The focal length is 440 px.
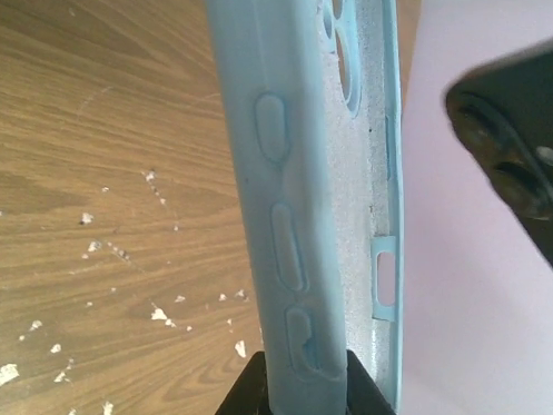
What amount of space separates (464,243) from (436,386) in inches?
10.18

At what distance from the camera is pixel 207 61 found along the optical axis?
0.274 meters

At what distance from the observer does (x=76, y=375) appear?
22.3 cm

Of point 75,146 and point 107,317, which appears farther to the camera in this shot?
point 107,317

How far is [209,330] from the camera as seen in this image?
0.320 m

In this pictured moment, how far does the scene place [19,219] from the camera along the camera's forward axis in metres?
0.187

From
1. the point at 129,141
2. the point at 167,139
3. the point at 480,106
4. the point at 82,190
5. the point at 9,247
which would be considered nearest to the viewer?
the point at 480,106

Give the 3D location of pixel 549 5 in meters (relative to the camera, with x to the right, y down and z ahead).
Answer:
(0.429, -0.319, 0.665)

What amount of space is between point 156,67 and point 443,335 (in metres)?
0.676

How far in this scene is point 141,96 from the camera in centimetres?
23.4

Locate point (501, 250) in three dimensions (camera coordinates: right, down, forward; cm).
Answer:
(36.8, 7.1, 69.0)

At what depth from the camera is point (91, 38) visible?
0.203m

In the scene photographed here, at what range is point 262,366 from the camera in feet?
0.268

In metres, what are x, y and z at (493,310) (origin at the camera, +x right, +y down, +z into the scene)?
(0.360, 0.171, 0.695)

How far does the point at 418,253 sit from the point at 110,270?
24.38 inches

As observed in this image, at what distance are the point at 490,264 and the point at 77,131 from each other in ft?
2.219

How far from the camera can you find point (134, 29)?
22.3 cm

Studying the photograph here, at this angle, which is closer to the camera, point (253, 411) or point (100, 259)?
point (253, 411)

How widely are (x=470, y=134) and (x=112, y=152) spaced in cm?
17.5

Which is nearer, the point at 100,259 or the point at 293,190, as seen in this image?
the point at 293,190

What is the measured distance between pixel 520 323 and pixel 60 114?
723 mm

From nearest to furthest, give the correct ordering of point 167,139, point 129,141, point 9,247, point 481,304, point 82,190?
point 9,247 < point 82,190 < point 129,141 < point 167,139 < point 481,304

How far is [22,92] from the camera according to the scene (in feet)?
0.593
